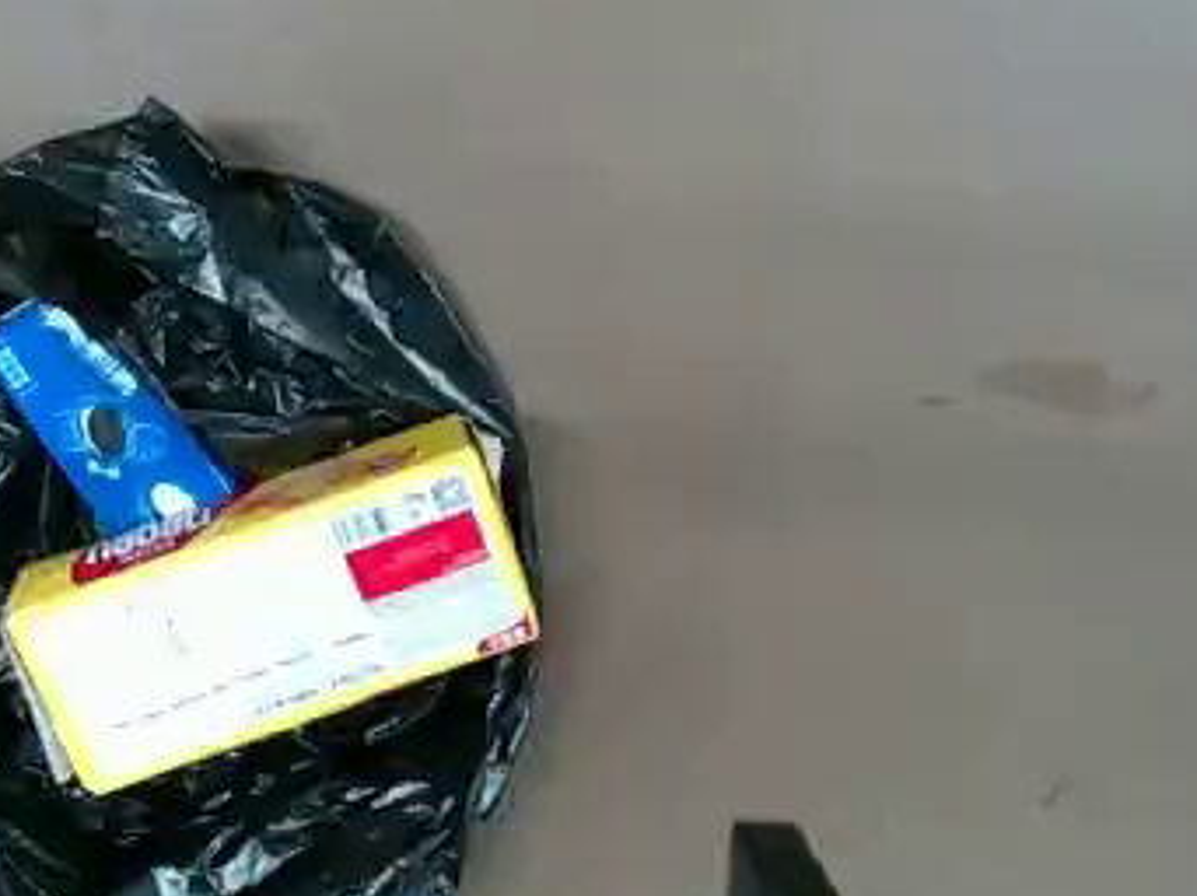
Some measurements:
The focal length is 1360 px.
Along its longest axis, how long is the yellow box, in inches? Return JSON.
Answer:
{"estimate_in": 7.9}
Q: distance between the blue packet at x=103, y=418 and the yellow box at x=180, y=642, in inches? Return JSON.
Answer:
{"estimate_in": 3.8}
